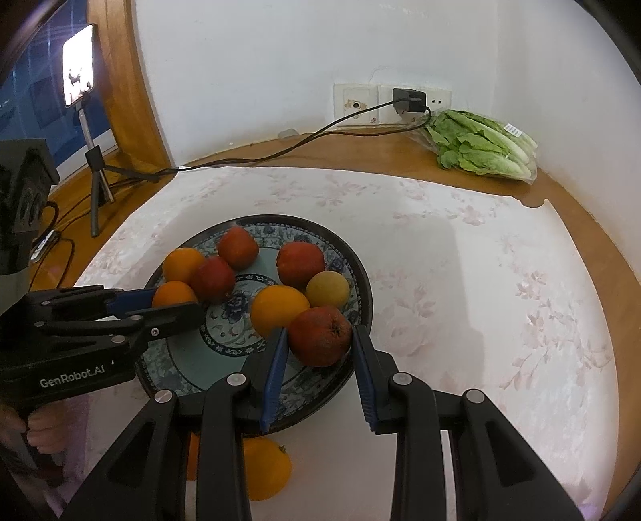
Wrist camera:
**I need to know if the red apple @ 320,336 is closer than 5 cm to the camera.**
No.

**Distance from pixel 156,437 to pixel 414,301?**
17 cm.

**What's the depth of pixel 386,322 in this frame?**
16 cm.

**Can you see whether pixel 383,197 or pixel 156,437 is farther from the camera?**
Pixel 383,197.

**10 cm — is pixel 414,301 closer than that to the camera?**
No.

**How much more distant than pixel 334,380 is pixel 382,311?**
4 cm.

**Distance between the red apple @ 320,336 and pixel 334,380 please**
3 cm.

